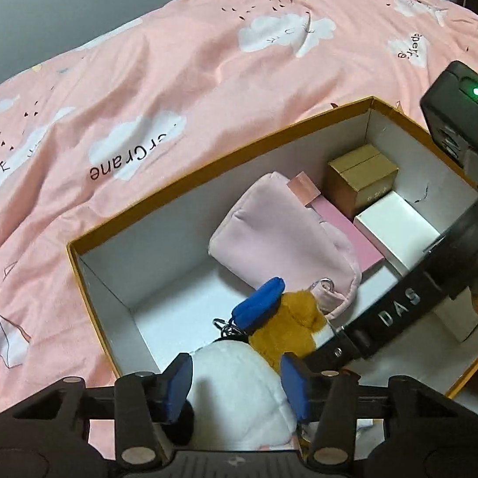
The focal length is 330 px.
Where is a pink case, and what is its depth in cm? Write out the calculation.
Position in the image: (269, 235)
Edges: (234, 205), (352, 300)
Apparent span = sqrt((352 - 234)^2 + (300 - 205)^2) = 151 px
Physical span ≈ 11.8 cm
Depth = focal length * physical span / apparent span = 330 * 11.8 / 151 = 25.8 cm
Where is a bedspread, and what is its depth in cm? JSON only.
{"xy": [104, 123], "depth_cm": 37.6}
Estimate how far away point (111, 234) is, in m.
0.217
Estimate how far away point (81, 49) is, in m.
0.662
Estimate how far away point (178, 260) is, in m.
0.284
